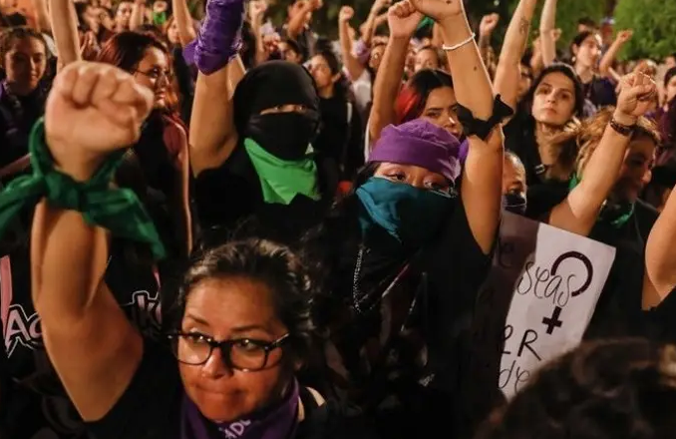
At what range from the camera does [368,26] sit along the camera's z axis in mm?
9111

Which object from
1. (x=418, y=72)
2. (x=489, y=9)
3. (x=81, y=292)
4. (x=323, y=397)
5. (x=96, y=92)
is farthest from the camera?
(x=489, y=9)

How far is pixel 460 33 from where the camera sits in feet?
9.49

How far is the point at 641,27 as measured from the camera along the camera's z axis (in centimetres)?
1988

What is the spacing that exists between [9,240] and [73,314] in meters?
0.34

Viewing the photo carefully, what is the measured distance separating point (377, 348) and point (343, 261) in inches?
12.4

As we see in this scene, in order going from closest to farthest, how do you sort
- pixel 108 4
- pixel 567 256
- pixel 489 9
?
1. pixel 567 256
2. pixel 108 4
3. pixel 489 9

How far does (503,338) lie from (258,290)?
113cm

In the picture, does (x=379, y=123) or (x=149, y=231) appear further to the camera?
(x=379, y=123)

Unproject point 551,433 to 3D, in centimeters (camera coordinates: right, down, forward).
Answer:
(36, 36, 145)

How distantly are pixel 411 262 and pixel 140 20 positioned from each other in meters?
7.20

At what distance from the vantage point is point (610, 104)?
7.92 meters

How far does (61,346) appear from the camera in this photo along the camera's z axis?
73.7 inches

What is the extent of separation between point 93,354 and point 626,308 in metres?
1.53

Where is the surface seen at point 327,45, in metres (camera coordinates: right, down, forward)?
(-0.10, -1.71, 8.54)

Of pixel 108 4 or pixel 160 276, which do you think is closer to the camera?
pixel 160 276

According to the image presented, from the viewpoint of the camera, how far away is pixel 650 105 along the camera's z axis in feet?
10.1

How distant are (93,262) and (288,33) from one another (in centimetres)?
767

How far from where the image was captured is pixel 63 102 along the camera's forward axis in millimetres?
1519

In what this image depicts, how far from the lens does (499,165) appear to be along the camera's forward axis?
2.77 m

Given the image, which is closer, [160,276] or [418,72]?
[160,276]

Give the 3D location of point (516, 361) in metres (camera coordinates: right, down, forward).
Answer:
(0.58, 0.46, 2.82)

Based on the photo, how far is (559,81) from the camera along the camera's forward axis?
468cm
